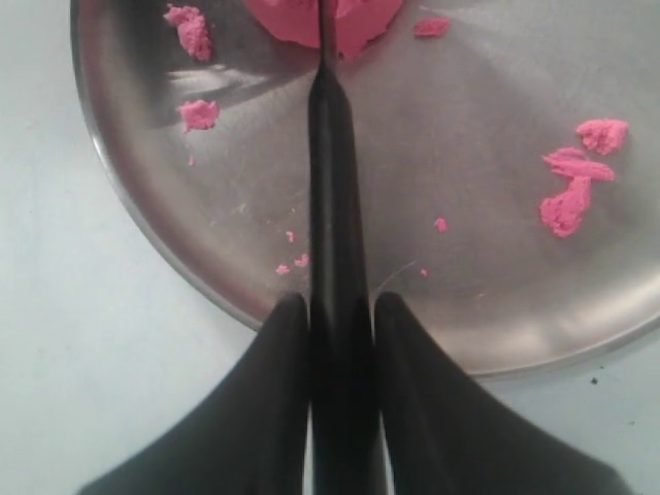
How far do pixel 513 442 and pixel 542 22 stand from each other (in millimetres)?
169

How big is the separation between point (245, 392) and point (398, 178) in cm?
12.1

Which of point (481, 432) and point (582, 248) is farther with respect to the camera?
point (582, 248)

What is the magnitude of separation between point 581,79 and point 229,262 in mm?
142

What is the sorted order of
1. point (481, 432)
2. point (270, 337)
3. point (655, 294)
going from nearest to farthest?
point (481, 432), point (270, 337), point (655, 294)

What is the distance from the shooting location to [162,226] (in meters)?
0.18

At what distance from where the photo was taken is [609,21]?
0.608 ft

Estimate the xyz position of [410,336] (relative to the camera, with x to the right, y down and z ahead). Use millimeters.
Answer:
(15, 21, 95)

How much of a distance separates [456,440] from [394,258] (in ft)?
0.39

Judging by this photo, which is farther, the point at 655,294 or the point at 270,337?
the point at 655,294

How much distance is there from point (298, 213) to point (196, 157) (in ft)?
0.14

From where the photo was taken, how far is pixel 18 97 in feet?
0.67

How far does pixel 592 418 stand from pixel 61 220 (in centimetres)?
20.8

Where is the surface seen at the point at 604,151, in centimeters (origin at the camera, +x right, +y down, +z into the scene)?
(9.7, -2.6, 18.1)

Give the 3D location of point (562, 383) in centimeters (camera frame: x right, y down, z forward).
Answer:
(8.3, 5.6, 18.2)

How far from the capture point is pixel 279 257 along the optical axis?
7.22 inches

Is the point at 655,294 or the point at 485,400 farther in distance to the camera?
the point at 655,294

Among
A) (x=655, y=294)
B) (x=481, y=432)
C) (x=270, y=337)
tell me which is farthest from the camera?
(x=655, y=294)

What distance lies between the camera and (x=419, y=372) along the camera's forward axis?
83 millimetres

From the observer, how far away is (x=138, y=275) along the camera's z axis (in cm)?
19.3

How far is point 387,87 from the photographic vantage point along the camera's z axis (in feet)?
0.62

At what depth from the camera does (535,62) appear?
0.19m

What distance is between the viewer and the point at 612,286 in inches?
6.86
